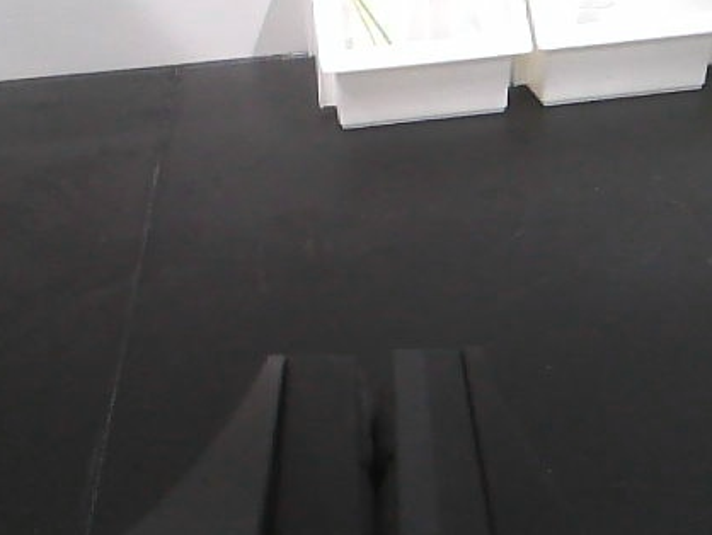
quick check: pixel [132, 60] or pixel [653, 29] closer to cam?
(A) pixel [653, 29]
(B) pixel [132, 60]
(A)
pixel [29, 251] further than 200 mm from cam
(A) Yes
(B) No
(A)
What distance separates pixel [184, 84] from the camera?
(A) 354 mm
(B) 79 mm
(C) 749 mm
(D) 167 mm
(C)
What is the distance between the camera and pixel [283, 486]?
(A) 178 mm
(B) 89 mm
(B)
